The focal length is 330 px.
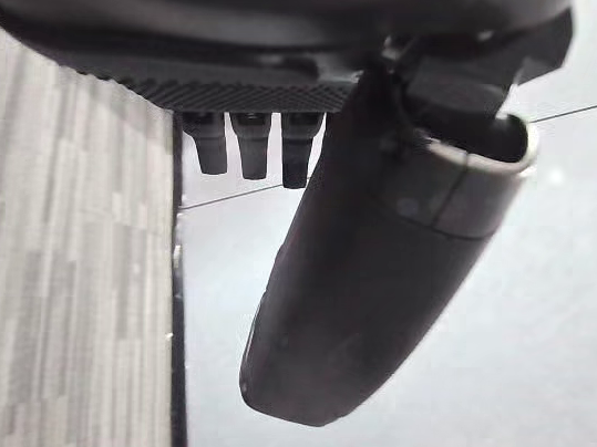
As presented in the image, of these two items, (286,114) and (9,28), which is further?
(286,114)

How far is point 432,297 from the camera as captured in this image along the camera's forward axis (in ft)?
0.211

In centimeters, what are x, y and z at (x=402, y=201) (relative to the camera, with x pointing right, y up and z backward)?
(1.7, 0.4, -5.4)

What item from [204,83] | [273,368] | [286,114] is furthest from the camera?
[286,114]

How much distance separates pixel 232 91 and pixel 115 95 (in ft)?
3.925

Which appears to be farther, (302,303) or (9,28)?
(302,303)

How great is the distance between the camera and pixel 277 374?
101 millimetres

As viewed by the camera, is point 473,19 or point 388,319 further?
point 388,319

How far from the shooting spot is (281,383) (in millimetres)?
102

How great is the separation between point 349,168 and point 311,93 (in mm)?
32

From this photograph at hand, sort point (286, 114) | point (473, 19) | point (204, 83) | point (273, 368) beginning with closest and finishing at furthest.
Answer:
1. point (473, 19)
2. point (204, 83)
3. point (273, 368)
4. point (286, 114)

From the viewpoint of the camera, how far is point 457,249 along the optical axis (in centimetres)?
5.8

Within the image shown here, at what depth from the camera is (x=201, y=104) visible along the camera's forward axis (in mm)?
83

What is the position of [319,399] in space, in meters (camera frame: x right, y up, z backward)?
(0.006, -0.051, -0.097)

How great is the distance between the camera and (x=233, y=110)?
9.5 cm

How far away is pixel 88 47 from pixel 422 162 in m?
0.052

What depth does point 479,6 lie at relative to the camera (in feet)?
0.137

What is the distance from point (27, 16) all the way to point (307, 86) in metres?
0.047

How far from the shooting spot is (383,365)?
3.20 inches

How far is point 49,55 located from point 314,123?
9.0 cm

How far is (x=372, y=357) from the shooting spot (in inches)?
3.09

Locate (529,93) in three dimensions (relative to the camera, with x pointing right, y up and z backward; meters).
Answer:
(0.701, 0.396, -1.013)
